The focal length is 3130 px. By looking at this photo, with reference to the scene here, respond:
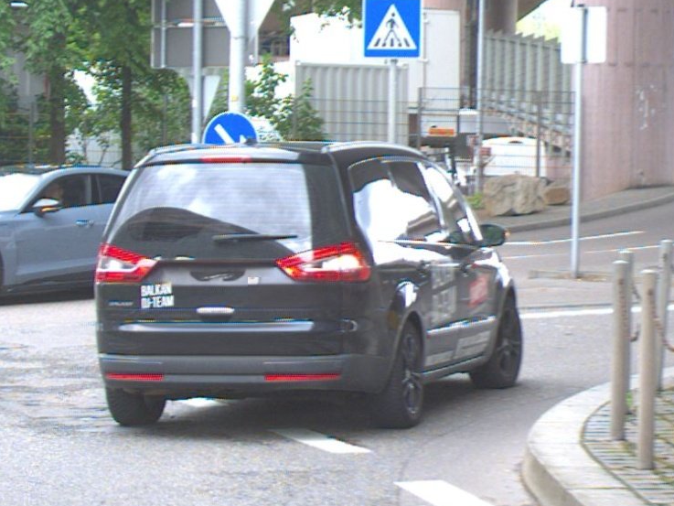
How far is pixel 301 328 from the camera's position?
17.8 m

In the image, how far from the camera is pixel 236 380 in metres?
17.8

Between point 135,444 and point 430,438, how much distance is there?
1718mm

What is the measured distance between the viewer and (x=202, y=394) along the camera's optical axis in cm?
1806

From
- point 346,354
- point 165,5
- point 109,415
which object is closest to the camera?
point 346,354

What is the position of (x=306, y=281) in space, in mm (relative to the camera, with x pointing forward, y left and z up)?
(17734, 173, -158)

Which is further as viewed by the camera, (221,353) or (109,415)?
(109,415)

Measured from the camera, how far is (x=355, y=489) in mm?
15688

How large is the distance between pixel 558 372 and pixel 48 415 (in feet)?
16.1

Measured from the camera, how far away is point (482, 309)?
64.6ft

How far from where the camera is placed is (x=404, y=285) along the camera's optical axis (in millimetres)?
17990

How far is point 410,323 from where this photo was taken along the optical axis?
17857 mm

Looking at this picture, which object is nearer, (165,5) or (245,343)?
(245,343)

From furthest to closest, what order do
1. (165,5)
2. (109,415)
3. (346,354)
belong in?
1. (165,5)
2. (109,415)
3. (346,354)

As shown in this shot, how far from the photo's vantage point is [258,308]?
58.5 feet

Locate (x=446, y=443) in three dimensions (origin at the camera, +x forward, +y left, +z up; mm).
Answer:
(18057, -634, -1088)

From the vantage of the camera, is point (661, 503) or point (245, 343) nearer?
point (661, 503)

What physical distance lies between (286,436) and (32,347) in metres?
7.93

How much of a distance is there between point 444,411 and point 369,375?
4.00ft

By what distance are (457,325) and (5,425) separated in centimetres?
285

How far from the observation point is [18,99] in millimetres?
47349

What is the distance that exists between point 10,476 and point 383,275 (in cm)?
272

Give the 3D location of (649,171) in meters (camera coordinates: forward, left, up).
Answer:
(58.24, -5.80, 1.51)
